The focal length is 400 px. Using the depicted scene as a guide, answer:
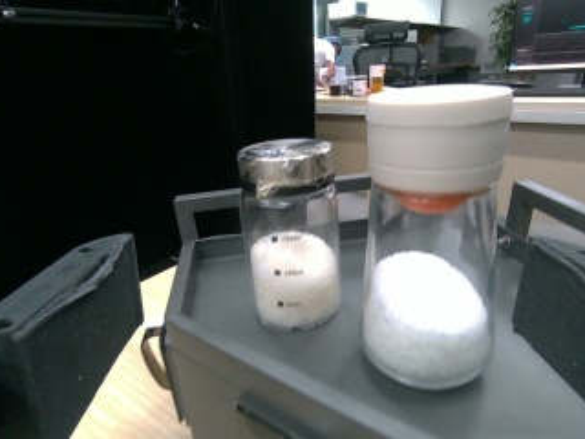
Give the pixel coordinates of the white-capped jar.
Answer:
[432, 247]

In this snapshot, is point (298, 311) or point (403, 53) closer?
point (298, 311)

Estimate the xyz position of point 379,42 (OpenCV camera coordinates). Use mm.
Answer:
(652, -1327, 2987)

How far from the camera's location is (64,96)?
1.071m

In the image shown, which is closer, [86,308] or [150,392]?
[86,308]

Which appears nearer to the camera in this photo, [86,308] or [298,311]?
[86,308]

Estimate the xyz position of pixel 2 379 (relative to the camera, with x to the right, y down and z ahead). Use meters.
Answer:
(-0.045, 0.025, 0.061)

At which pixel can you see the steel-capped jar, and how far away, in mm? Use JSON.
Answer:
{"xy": [287, 235], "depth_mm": 225}

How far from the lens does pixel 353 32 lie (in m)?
4.545

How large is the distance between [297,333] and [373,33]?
3.200m

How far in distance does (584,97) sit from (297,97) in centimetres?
104.1

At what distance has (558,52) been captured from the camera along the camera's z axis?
1616 mm

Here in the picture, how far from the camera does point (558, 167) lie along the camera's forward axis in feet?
4.893

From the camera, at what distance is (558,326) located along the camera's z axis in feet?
0.276

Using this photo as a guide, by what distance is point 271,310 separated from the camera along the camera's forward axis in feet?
0.787

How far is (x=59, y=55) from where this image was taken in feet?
3.449

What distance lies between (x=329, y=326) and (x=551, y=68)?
6.173 ft

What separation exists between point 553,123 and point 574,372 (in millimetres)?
1686

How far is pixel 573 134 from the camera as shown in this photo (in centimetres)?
143.1
